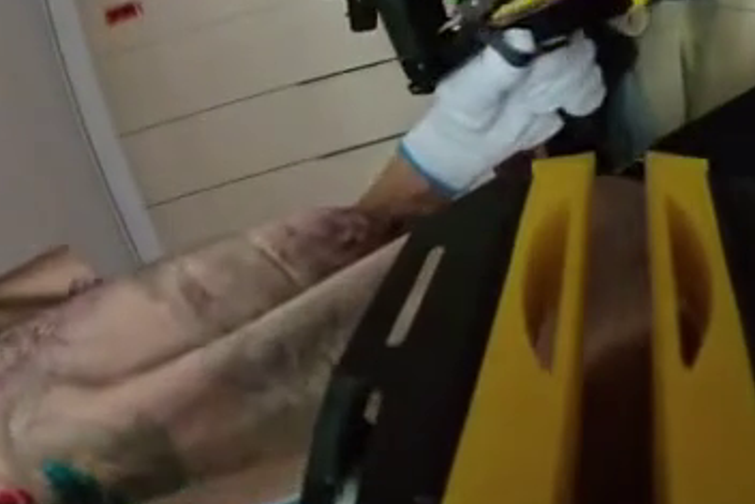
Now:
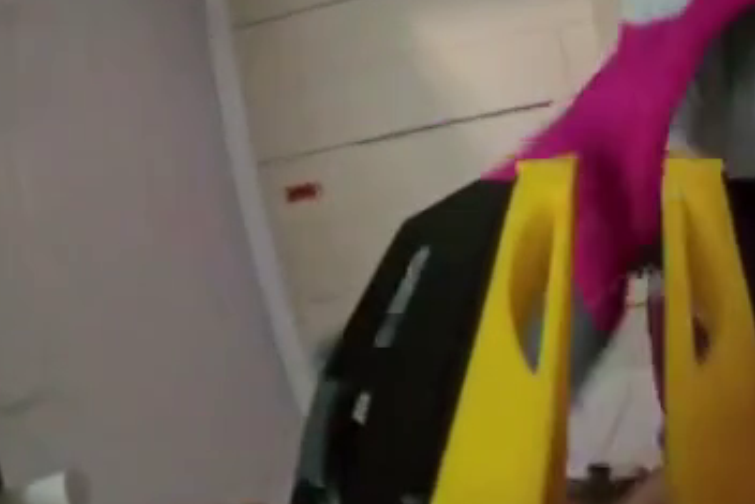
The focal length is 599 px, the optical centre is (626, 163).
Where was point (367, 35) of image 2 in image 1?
out of view
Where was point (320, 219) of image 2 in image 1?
[140, 39]
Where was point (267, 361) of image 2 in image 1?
[97, 204]
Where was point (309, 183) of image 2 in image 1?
[128, 1]
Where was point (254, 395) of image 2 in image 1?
[87, 242]
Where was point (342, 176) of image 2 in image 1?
out of view
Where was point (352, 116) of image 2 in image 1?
out of view
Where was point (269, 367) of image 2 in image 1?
[100, 210]
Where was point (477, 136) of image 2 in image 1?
out of view
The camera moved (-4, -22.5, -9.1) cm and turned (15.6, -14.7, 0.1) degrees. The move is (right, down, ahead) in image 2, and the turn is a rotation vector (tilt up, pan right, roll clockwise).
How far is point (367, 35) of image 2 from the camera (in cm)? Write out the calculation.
Match in image 1: out of view, so can't triangulate
Estimated depth ≈ 387.1 cm
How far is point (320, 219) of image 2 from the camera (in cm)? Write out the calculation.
Match in image 1: (140, 39)
Lens distortion: too large to triangulate
Estimated depth ≈ 393.5 cm
